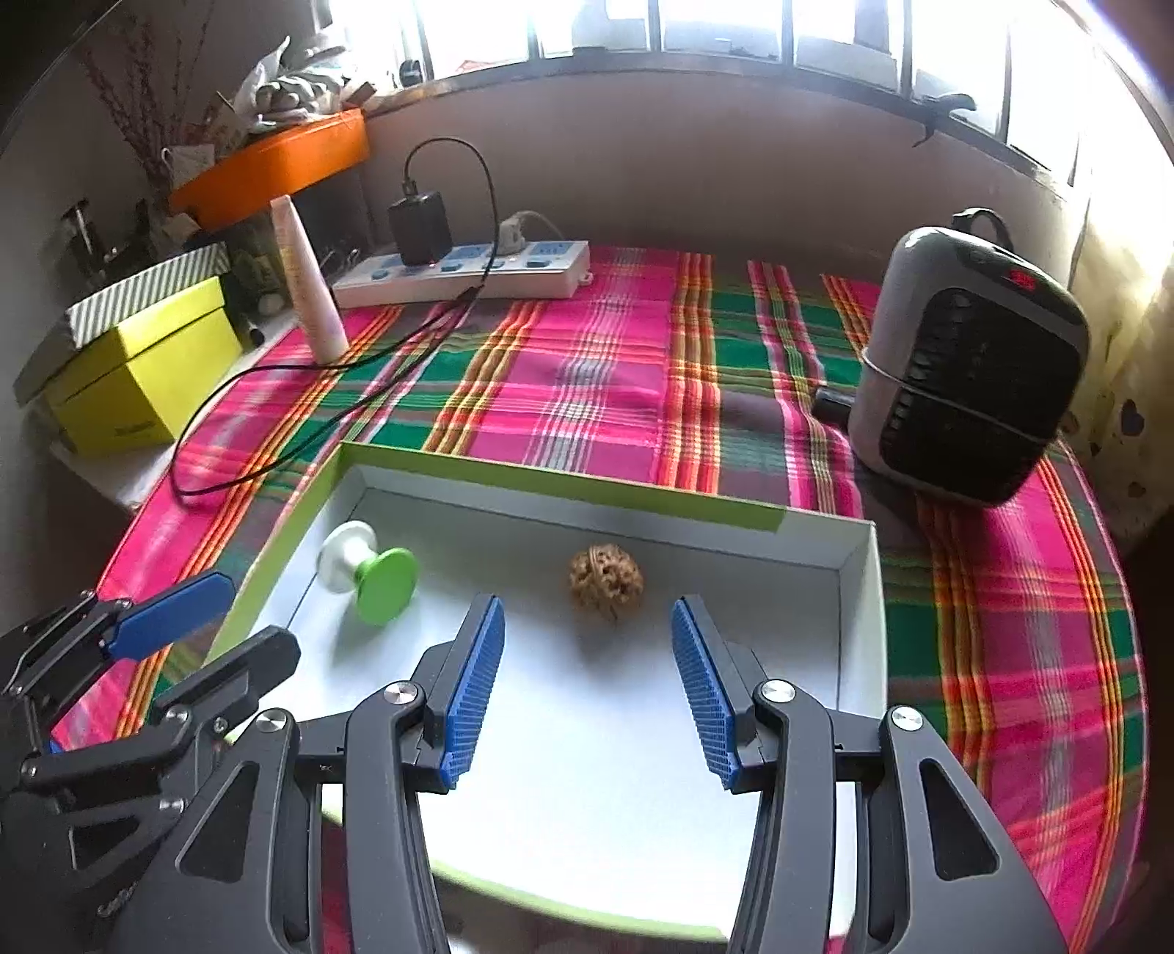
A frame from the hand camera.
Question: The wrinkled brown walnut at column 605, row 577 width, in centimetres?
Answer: 2.6 cm.

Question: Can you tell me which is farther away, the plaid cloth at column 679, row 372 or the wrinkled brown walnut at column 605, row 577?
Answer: The plaid cloth.

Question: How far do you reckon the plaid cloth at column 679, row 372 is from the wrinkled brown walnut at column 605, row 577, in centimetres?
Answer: 16.0 cm.

